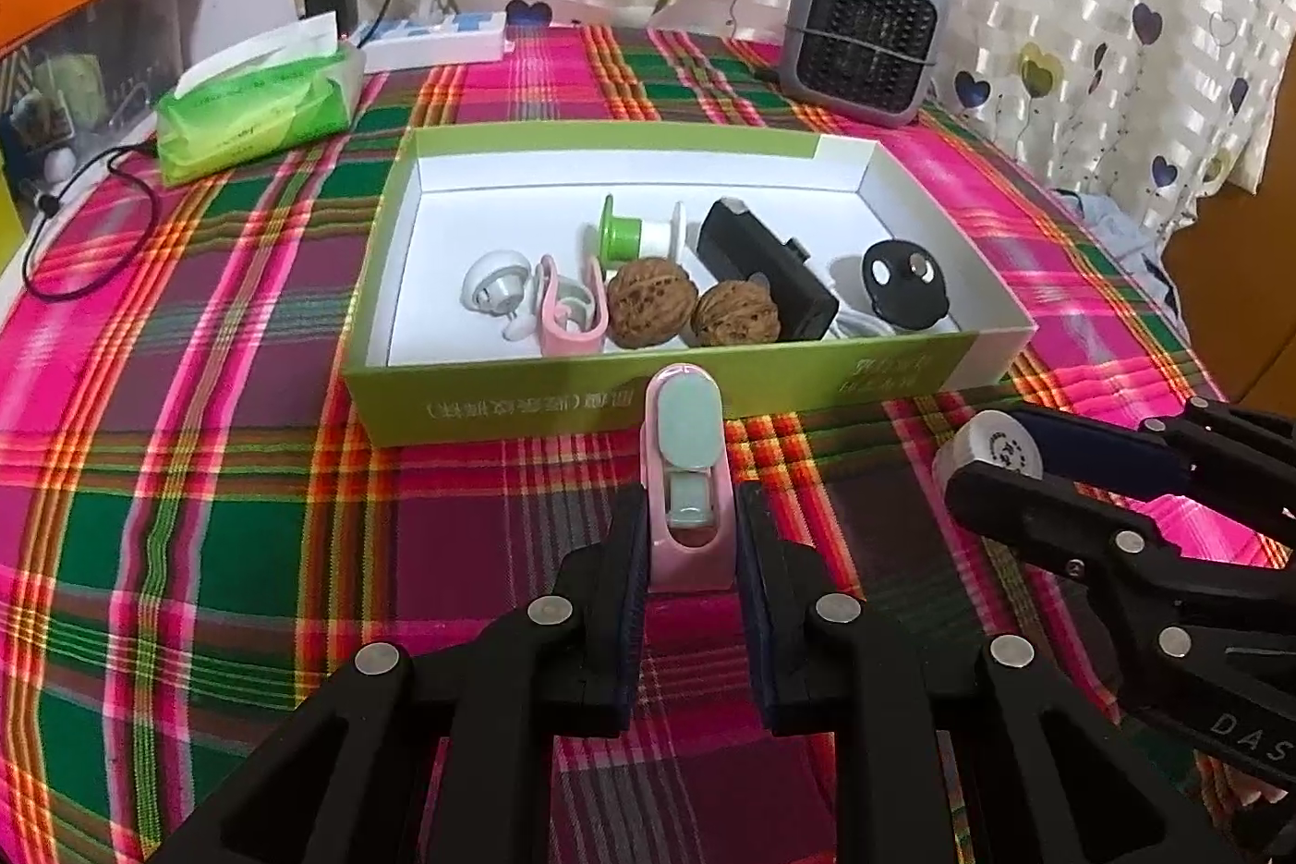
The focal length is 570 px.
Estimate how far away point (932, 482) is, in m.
0.185
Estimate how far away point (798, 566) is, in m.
0.090
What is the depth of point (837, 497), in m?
0.175
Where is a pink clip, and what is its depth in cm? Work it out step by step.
Pixel: (686, 462)
Edge pixels: (677, 363), (696, 591)
Span in the image = sqrt((696 - 677)^2 + (591 - 363)^2) = 229 px
True span ≈ 5.2 cm
Depth = focal length * true span / span in the image = 570 * 5.2 / 229 = 12.9 cm
